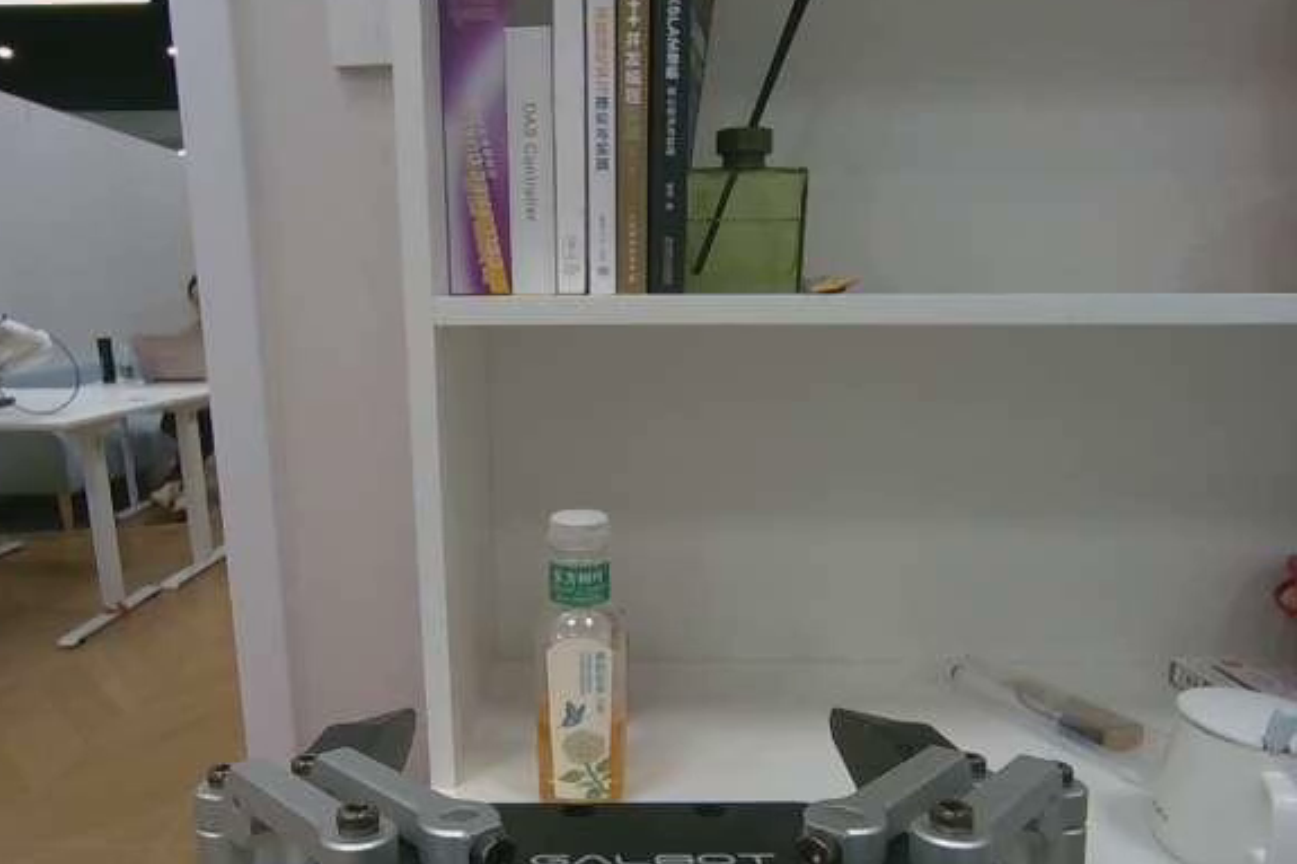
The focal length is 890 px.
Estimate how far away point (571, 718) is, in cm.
59.4
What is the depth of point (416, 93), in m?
0.527
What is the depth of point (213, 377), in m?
0.815
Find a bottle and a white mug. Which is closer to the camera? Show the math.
Bottle: at (583, 635), depth: about 58.3 cm
White mug: at (1223, 792), depth: about 52.2 cm
Depths: 52.2 < 58.3
Closer to the camera: white mug
